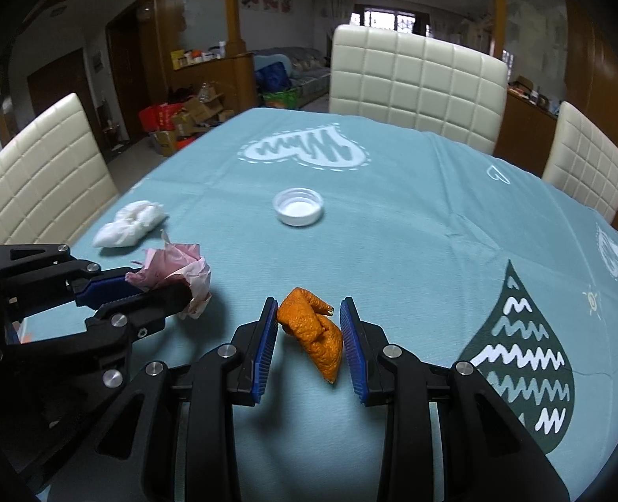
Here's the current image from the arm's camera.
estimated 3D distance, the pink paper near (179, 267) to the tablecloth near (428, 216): 20.3 centimetres
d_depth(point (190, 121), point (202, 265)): 166.0 centimetres
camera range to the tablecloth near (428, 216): 20.5 centimetres
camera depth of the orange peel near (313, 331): 9.4 centimetres
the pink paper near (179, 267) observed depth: 10.7 centimetres
